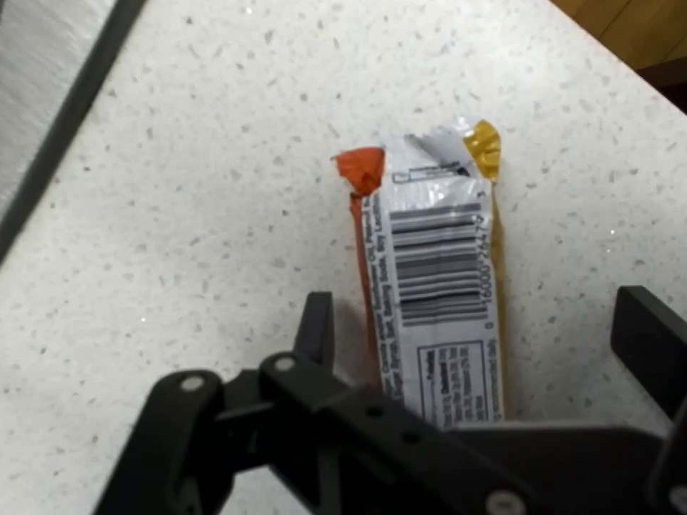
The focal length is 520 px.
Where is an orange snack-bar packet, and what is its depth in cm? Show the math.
Position in the image: (423, 177)
Endpoints: (364, 289), (502, 264)
Size in the image = sqrt((502 - 364)^2 + (289 - 264)^2) = 140 px
Actual size: about 3.8 cm
Depth = focal length * actual size / size in the image = 520 * 3.8 / 140 = 14.1 cm
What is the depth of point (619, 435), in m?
0.091
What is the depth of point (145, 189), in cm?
16.6
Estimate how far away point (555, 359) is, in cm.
16.9
